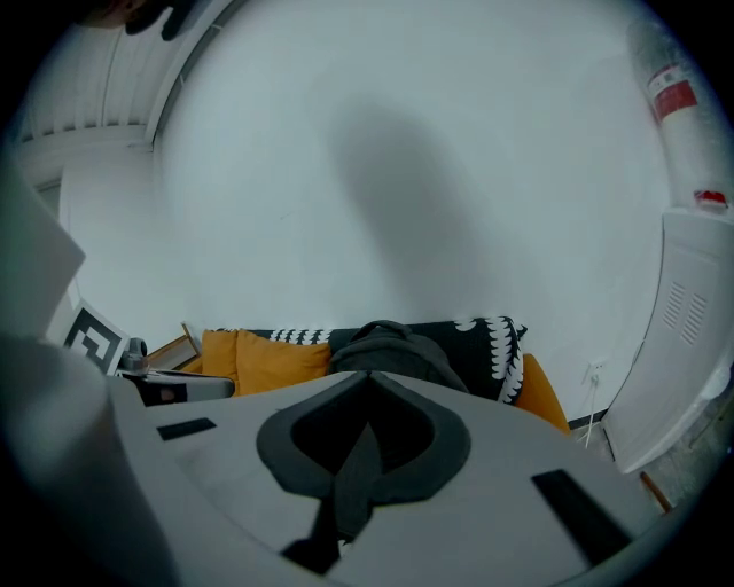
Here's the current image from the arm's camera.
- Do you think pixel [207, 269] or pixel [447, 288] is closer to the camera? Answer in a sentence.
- Between pixel [447, 288] and pixel [207, 269], the nearer to the camera turns out to be pixel [447, 288].
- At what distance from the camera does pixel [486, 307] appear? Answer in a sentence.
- Pixel [486, 307] sits 340 millimetres from the camera.
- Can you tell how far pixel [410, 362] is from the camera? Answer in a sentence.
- Pixel [410, 362] appears at a camera distance of 284 millimetres.
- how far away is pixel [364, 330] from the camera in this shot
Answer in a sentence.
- Seen from the camera, pixel [364, 330] lies at a depth of 394 millimetres.
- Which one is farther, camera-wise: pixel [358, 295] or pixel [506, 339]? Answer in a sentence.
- Of the pair pixel [358, 295] and pixel [506, 339], the one farther out is pixel [358, 295].
